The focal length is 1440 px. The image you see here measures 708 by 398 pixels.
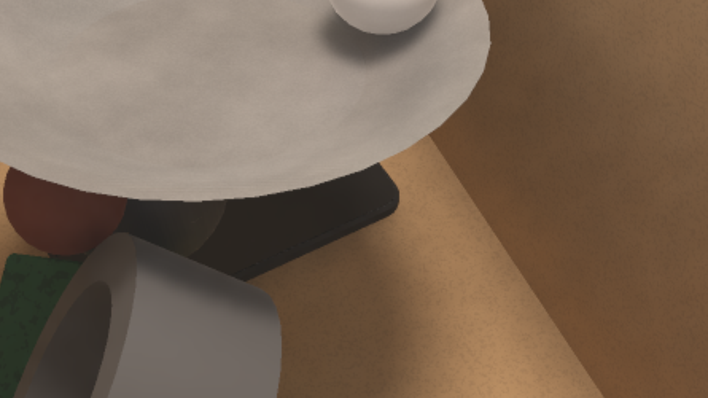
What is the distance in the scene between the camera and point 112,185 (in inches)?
15.88

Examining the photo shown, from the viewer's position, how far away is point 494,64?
565 mm

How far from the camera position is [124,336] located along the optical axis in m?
0.397

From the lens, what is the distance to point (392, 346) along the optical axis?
0.589 m

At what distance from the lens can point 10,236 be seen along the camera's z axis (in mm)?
615

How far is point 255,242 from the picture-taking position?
60.8cm

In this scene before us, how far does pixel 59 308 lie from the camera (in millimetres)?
477

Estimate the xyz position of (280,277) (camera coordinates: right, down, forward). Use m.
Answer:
(-0.031, 0.033, 0.607)

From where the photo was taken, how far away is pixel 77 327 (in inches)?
18.51

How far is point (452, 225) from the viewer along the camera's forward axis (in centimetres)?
62.7
